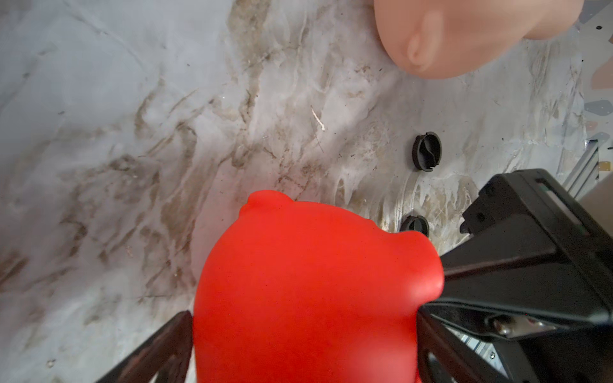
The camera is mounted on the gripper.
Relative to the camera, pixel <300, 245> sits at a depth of 85 mm.
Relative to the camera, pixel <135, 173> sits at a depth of 119 mm.
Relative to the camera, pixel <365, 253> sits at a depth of 86 mm.
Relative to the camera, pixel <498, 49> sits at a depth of 131 mm.
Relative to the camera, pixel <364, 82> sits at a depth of 177 mm.
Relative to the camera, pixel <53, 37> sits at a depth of 101 mm.
